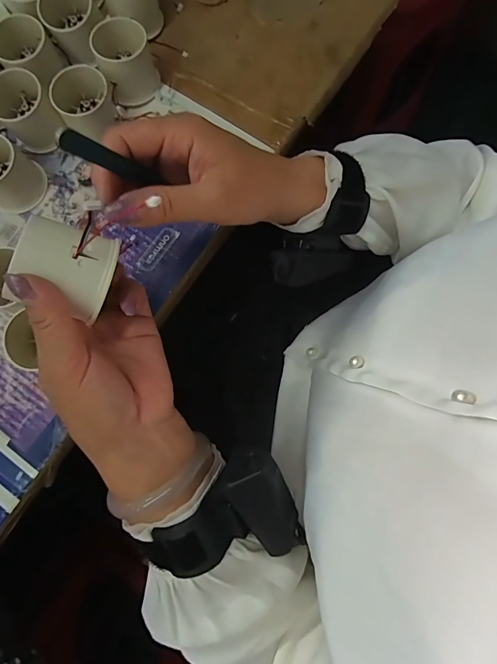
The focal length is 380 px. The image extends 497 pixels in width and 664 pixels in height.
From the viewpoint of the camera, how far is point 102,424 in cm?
21.0

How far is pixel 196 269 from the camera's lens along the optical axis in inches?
13.68

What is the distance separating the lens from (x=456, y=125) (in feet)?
4.460

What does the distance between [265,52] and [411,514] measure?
41.6 cm

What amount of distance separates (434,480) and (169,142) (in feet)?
0.728

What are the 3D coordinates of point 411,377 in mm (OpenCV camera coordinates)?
(94, 25, 226)

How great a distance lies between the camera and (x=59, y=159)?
354 millimetres

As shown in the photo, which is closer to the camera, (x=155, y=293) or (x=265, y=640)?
(x=265, y=640)

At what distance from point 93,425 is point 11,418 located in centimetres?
17.6

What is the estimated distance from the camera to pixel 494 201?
0.935 ft

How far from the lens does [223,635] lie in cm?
24.7

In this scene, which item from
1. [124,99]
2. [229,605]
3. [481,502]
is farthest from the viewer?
[124,99]

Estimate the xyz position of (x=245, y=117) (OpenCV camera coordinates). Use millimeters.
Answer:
(-3, -214, 354)

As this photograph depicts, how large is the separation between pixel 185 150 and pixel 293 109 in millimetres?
210

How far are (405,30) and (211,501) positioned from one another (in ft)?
4.537

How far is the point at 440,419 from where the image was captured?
8.07 inches

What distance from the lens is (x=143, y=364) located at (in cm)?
23.9

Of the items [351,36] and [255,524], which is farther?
[351,36]

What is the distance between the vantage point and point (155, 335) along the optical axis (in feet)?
0.835

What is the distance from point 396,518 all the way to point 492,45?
143.7 centimetres

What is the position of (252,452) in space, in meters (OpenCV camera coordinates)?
(0.002, 0.072, 0.241)

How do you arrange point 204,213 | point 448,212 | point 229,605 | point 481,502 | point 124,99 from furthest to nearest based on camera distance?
1. point 124,99
2. point 448,212
3. point 229,605
4. point 204,213
5. point 481,502

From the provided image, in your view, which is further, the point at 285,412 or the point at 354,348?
the point at 285,412
